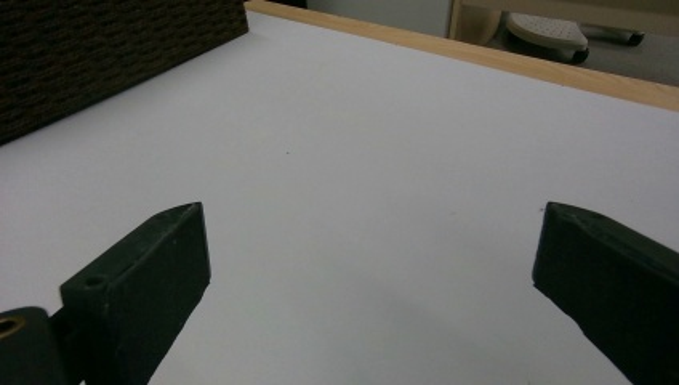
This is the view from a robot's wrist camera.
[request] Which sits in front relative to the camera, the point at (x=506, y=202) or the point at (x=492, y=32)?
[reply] the point at (x=506, y=202)
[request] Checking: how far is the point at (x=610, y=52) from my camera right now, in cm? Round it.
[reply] 158 centimeters
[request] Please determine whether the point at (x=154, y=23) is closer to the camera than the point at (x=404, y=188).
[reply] no
